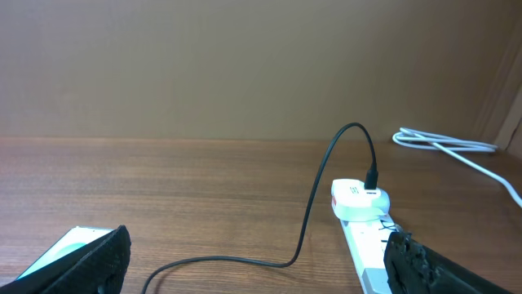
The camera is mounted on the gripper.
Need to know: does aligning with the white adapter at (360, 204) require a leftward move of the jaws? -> Nope
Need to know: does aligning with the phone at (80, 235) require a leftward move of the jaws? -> Yep
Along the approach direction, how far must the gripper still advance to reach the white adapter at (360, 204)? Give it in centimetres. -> 20.5
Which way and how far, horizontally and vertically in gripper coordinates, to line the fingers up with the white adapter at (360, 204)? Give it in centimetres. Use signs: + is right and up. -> (12.9, -13.6)
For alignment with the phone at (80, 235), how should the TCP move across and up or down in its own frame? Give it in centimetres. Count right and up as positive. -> (-23.6, -17.9)
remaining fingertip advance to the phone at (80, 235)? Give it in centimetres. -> 19.2
